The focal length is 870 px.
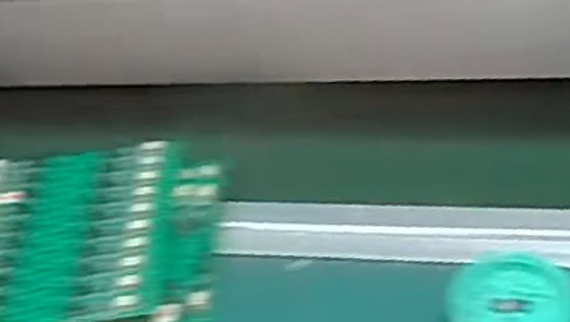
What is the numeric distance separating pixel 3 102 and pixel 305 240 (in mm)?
346

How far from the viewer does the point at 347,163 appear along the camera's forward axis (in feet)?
2.444

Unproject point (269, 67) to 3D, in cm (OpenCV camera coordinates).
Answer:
(-1.3, -8.1, 76.2)

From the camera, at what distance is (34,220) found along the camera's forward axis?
548 millimetres

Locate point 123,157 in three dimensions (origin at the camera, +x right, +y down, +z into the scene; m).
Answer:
(-0.103, -0.003, 0.576)

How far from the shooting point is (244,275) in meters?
0.516

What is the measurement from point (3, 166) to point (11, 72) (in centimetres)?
19.0

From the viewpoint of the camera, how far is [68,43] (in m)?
0.768

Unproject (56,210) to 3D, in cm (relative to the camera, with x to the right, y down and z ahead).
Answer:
(-13.8, 3.0, 55.2)

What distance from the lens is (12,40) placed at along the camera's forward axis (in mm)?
750

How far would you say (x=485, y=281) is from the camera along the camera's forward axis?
0.466 m

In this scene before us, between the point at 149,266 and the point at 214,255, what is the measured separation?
0.041m

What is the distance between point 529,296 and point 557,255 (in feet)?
0.148

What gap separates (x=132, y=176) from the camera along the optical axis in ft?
1.836

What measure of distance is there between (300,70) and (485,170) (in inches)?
7.17

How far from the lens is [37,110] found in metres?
0.751

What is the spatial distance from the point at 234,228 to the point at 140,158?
8.3 cm

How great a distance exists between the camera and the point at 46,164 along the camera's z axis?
23.19 inches
